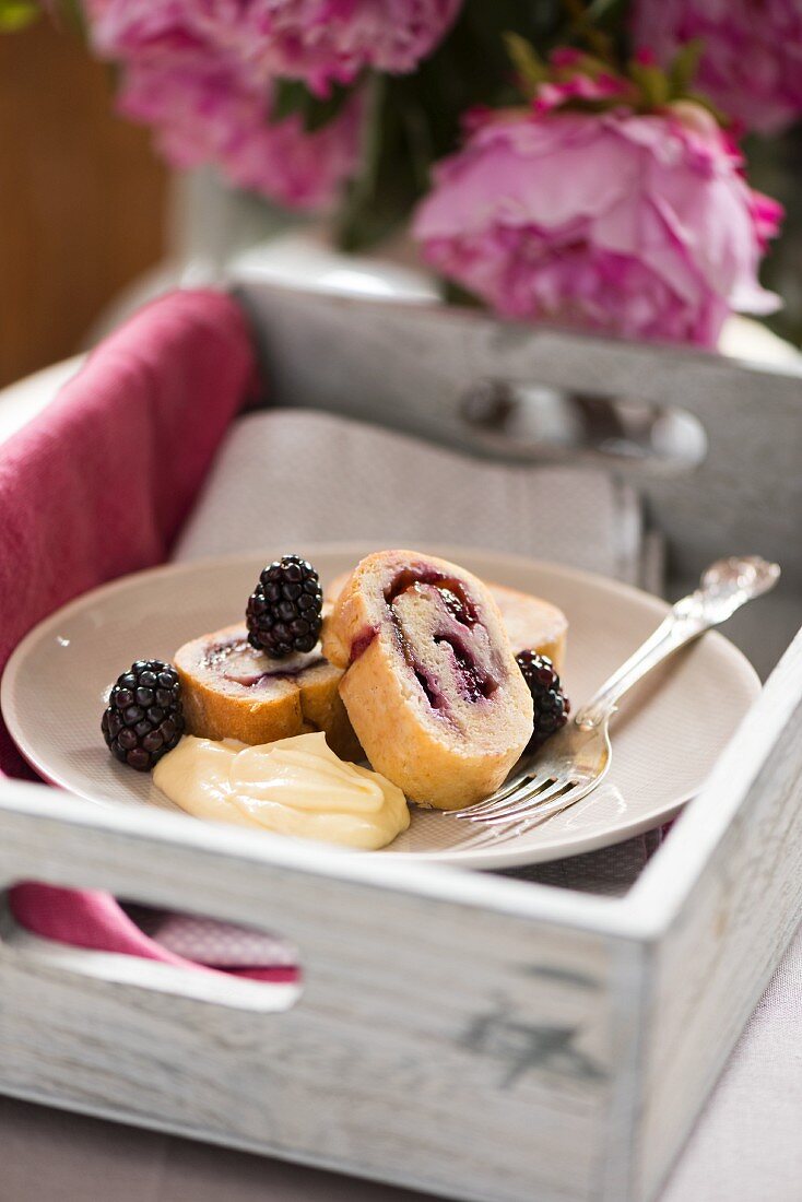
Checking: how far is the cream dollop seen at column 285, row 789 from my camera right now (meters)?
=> I'd say 0.552 m.
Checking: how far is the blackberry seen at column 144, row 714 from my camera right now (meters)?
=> I'd say 0.578 m.
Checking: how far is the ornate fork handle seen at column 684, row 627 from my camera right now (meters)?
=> I'd say 0.650 m.
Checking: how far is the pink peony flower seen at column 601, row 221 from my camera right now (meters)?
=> I'd say 0.703 m.
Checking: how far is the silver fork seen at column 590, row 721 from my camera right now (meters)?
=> I'd say 0.610 m.
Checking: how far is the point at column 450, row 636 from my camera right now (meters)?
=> I'd say 0.589 m.
